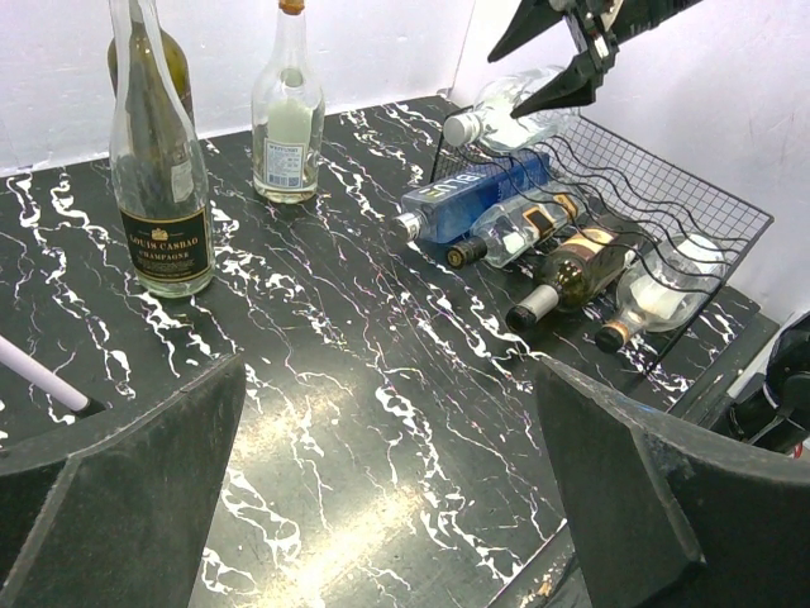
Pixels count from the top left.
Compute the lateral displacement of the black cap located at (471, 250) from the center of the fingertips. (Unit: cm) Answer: right by 8.7
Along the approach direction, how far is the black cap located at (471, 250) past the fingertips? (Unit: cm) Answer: 33.2
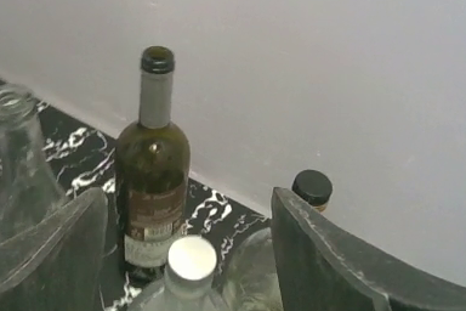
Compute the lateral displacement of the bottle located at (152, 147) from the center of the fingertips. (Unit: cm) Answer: left by 3.5
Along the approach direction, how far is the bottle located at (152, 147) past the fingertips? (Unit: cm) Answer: 19.3
